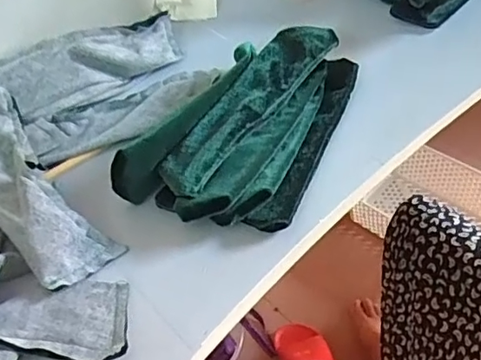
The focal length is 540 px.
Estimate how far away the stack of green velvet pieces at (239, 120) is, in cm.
37.4
